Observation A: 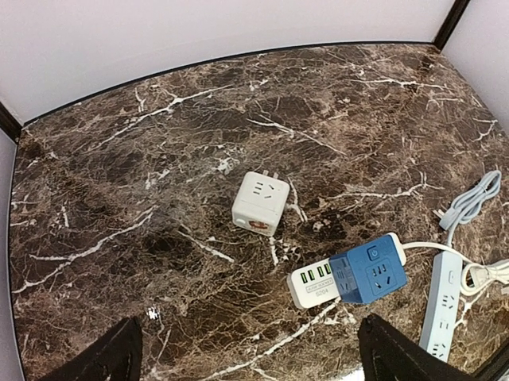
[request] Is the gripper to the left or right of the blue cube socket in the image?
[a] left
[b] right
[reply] a
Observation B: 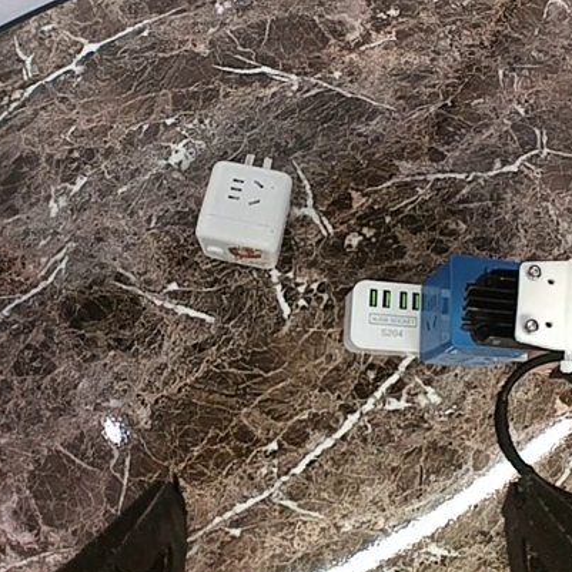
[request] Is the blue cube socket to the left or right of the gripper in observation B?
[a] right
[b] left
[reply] a
